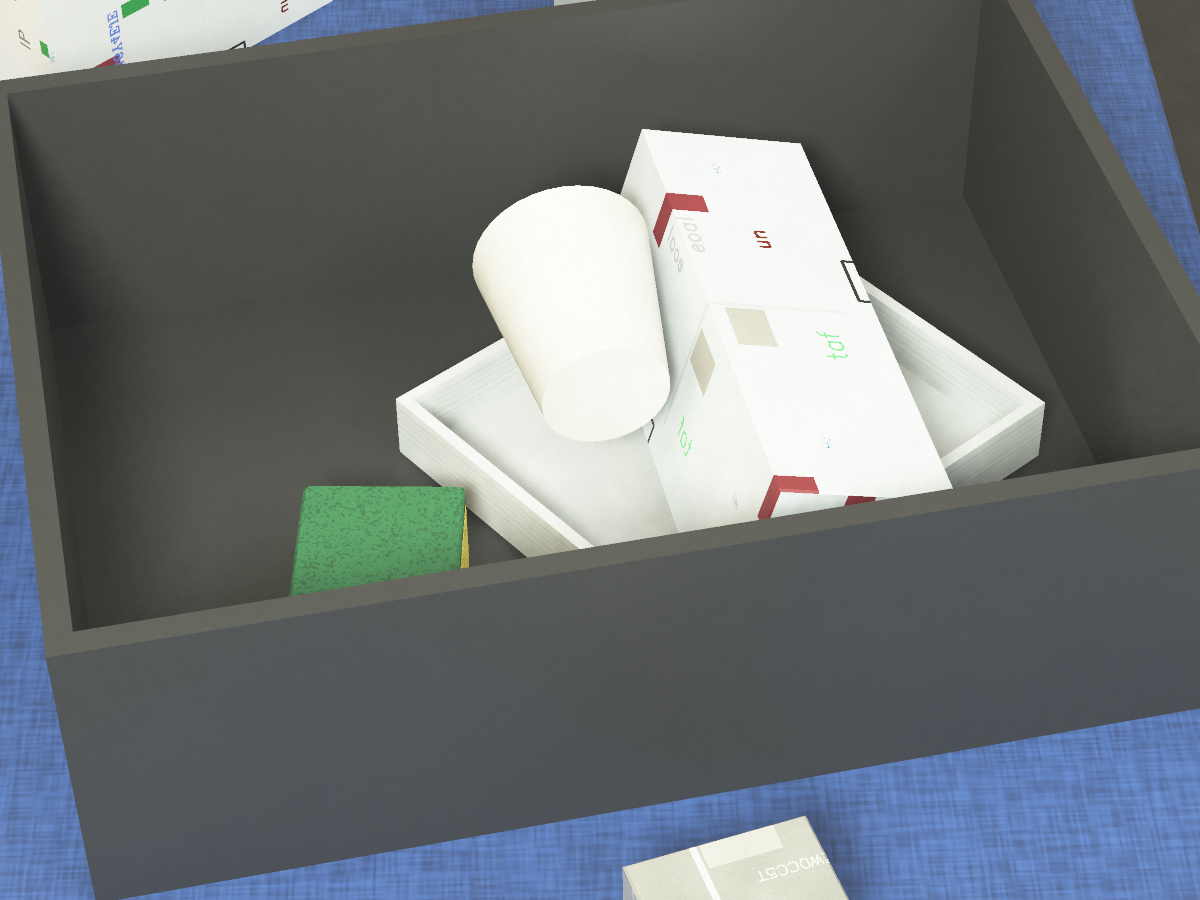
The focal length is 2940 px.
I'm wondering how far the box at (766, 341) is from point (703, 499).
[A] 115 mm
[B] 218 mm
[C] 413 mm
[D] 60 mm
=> [D]
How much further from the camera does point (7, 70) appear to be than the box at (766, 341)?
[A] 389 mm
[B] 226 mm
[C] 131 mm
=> [B]
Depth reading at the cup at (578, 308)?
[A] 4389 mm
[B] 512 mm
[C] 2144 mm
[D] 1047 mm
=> [D]
